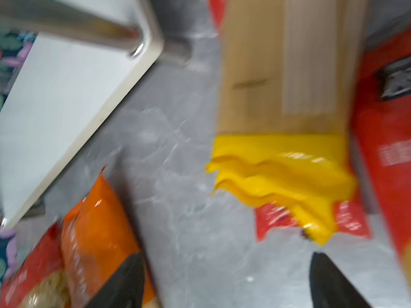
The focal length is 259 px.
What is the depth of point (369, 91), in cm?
16.2
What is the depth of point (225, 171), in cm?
17.1
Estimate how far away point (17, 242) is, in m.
0.612
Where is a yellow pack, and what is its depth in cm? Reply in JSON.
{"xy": [282, 54], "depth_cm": 14.9}
